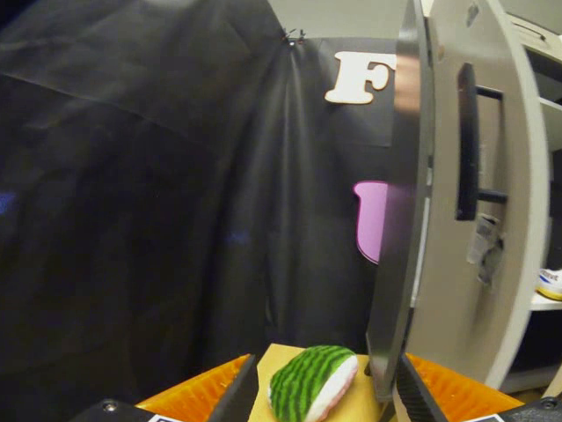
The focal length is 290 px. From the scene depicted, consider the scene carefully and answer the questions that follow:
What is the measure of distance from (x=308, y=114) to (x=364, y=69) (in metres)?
0.276

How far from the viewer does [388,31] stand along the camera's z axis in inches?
33.12

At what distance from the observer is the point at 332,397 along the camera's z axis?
42.0 cm

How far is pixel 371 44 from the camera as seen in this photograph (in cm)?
82.6

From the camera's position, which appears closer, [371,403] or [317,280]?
[371,403]

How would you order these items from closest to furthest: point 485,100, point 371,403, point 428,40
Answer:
point 485,100, point 428,40, point 371,403

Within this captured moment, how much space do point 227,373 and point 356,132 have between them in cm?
84.9

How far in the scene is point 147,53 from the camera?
34.2 centimetres

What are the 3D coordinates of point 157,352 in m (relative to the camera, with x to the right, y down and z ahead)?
(-0.267, 0.314, 0.468)

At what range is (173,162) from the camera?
1.596 ft

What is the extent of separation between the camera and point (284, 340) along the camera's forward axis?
0.902 metres

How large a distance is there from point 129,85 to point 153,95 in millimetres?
57

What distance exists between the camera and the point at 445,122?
28.6cm

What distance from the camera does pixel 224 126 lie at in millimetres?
633

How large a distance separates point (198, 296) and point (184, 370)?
21.4 cm

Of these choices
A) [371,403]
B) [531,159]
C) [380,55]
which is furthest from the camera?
[380,55]

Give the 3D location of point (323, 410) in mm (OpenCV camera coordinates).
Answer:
(61, 424, 398)

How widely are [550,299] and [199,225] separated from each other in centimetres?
73.4

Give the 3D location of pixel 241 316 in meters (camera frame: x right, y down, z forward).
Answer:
(-0.125, 0.345, 0.764)

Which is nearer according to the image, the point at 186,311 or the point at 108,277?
the point at 108,277

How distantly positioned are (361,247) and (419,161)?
1.756 feet

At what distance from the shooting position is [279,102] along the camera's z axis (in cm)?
86.2

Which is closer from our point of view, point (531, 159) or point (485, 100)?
point (531, 159)
